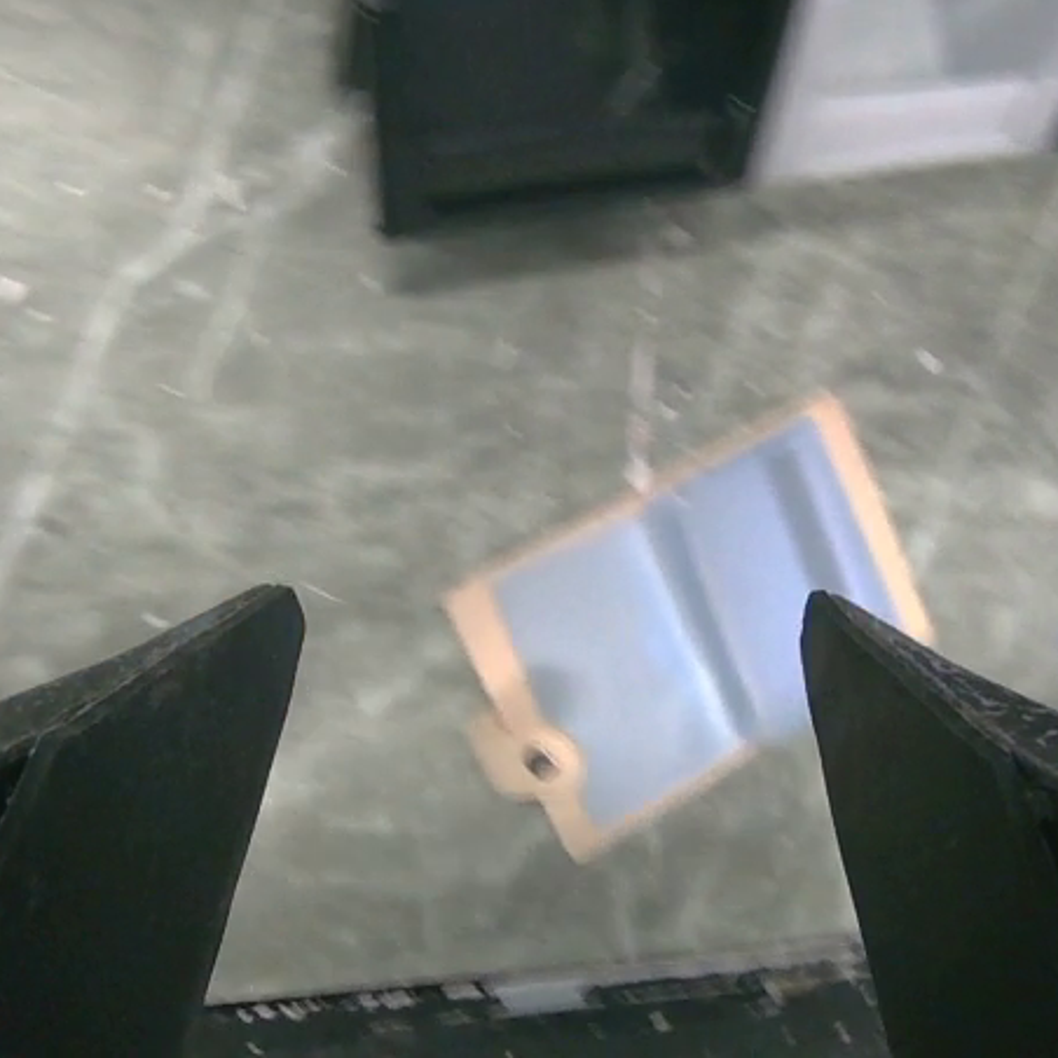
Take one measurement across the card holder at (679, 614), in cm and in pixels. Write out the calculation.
Real size ≈ 17.5 cm
Edge pixels: (473, 746), (894, 524)
Apparent size = √((894 − 473)² + (746 − 524)²) = 476 px
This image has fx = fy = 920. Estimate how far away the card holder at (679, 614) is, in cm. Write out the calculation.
Depth = focal length × real size / apparent size = 920 × 17.5 / 476 = 33.8 cm
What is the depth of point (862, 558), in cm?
34.3
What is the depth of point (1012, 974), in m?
0.085
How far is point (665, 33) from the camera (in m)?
0.303
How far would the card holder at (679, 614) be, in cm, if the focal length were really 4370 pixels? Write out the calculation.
Depth = focal length × real size / apparent size = 4370 × 17.5 / 476 = 160.7 cm
